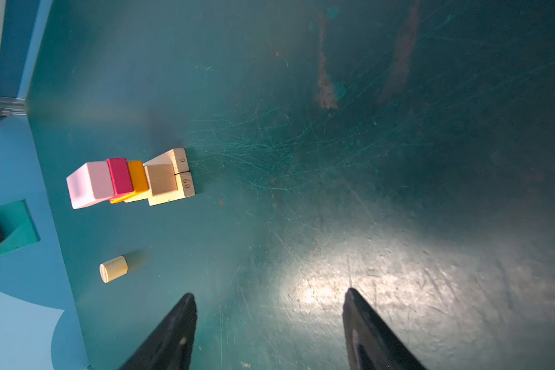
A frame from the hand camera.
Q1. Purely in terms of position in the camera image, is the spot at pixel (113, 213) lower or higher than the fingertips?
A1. higher

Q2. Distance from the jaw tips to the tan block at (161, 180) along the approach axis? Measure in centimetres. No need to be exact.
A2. ~14 cm

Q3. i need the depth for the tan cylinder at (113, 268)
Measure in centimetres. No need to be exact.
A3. ~35 cm

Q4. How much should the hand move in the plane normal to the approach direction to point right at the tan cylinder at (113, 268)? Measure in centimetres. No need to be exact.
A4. left 24 cm, then down 19 cm

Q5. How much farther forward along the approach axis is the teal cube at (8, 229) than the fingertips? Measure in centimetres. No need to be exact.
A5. ~6 cm

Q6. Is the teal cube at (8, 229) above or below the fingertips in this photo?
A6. above

